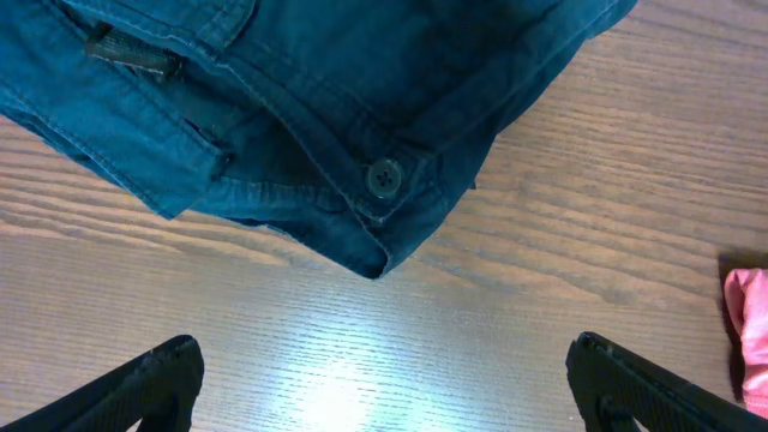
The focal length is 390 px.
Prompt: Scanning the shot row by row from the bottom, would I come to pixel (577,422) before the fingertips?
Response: yes

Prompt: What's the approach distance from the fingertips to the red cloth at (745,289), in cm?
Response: 14.6

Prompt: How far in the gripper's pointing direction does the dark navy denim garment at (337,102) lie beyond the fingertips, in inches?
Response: 3.6

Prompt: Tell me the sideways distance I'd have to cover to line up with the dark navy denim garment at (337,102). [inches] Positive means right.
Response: -0.8

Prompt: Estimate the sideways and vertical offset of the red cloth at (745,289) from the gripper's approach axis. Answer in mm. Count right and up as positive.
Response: [247, -90]

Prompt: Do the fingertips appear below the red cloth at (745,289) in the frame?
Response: yes

